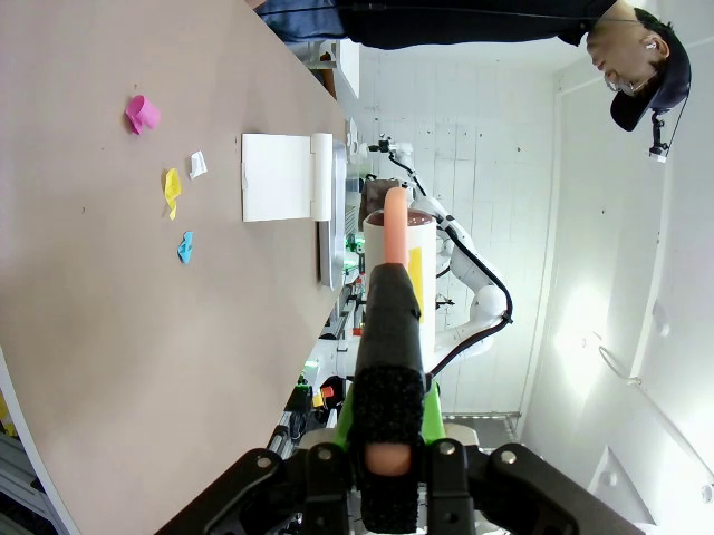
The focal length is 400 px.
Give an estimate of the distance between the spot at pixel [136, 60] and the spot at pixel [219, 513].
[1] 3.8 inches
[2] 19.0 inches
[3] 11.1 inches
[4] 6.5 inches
[3]
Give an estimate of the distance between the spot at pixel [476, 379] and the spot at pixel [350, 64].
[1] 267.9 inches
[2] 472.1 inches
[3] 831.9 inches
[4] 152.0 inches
[4]
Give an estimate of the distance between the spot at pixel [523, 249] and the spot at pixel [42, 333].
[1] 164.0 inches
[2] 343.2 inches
[1]
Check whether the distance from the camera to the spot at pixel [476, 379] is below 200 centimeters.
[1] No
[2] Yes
[1]
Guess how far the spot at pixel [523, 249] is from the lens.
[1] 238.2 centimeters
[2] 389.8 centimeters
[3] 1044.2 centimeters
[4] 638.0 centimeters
[2]
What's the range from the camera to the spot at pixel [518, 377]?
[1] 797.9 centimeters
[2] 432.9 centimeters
[2]
